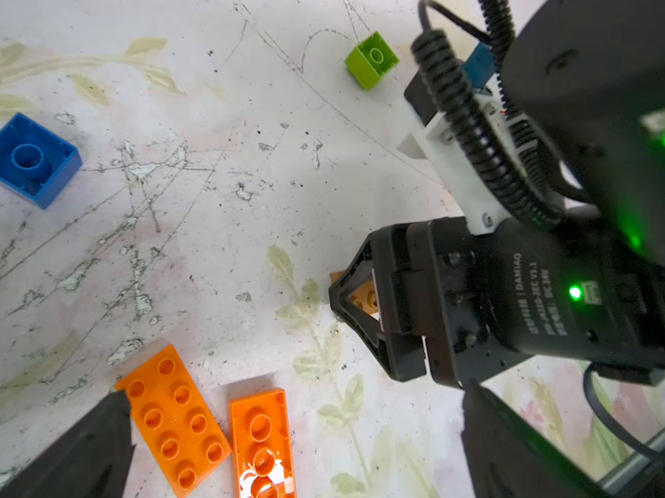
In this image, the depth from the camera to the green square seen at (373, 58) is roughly 296 millimeters.
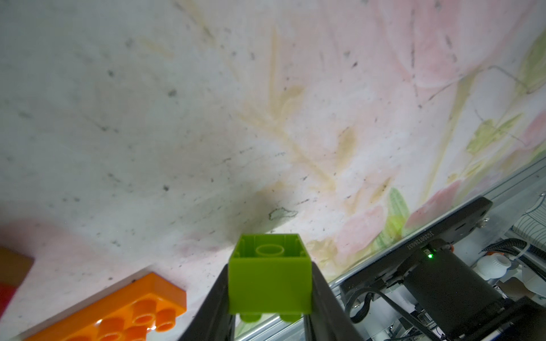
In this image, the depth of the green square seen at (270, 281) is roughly 72 millimeters.
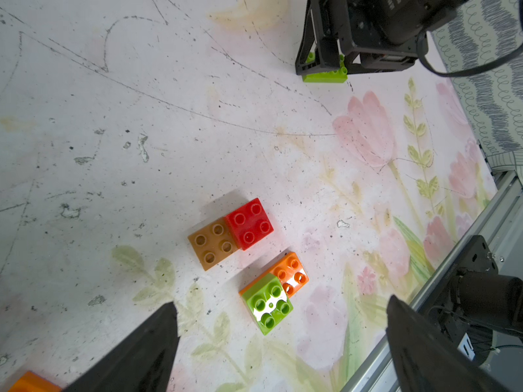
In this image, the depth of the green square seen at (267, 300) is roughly 185 millimeters.
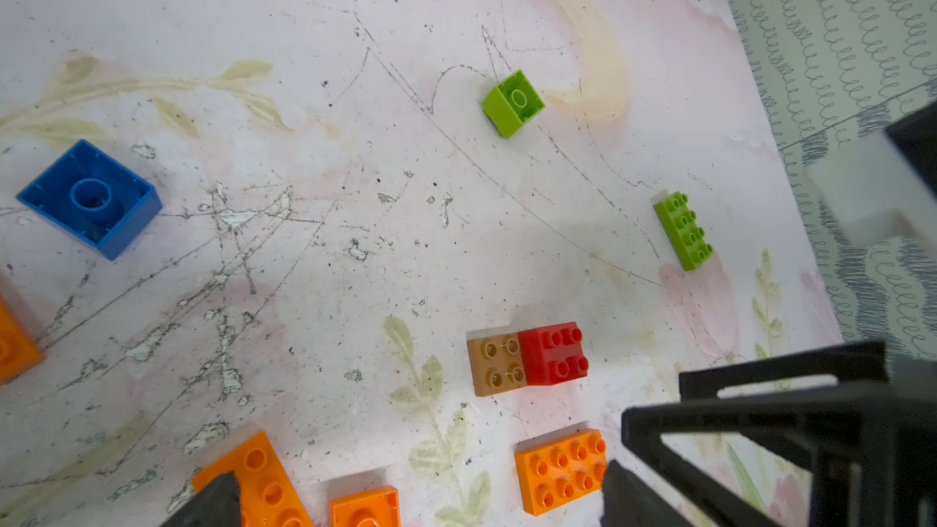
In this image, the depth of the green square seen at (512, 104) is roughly 270 millimeters.
